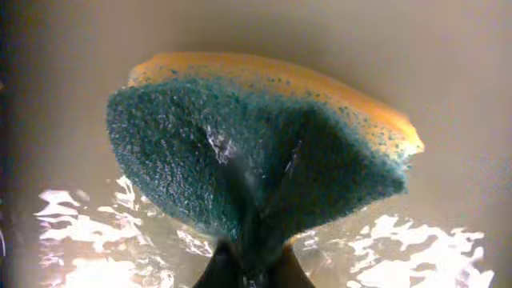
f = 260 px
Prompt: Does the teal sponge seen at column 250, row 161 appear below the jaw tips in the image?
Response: no

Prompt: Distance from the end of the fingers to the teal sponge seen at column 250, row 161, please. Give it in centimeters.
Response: about 3.2cm

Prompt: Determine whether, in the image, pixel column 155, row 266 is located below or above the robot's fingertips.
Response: below

